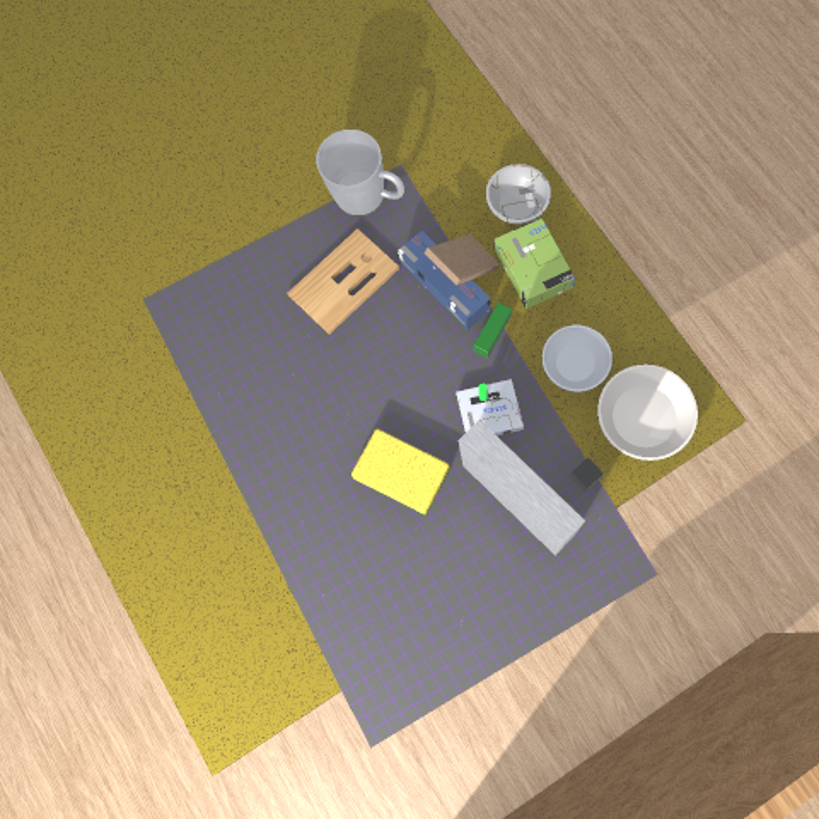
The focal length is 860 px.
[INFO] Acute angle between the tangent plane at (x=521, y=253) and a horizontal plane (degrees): 0
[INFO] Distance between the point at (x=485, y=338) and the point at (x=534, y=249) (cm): 13.9
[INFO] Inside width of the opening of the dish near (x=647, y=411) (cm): 11.9
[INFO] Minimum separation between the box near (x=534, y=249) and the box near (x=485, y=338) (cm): 2.1
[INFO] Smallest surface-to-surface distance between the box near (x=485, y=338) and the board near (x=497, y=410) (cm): 4.0
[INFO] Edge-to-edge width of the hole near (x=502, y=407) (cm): 2.9
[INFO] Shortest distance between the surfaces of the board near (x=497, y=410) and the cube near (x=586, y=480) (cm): 8.5
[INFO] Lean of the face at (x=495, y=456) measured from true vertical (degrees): 90
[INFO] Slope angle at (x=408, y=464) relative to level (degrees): 0
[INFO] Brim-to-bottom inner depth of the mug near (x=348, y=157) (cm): 8.9
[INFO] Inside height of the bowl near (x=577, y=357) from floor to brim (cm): 2.2
